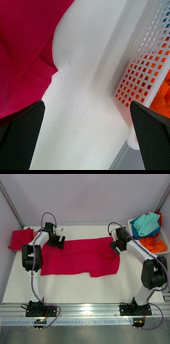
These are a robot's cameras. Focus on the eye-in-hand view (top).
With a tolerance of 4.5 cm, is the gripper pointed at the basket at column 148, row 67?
Nope

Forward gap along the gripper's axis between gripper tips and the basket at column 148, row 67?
0.082 m

